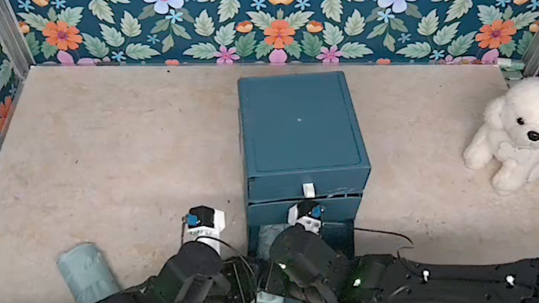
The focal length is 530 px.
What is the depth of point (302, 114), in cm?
85.1
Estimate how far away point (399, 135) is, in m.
1.105
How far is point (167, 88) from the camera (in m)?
1.185
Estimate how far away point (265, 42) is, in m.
1.215
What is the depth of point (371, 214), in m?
0.998
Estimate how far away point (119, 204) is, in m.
1.003
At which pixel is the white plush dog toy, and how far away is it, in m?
(524, 129), 0.907 m
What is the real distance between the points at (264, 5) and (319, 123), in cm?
39.7
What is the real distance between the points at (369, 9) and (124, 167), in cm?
61.9
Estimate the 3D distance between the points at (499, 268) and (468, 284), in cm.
3.4
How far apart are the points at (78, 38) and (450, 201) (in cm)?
86.8
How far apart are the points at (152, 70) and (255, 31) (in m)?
0.257
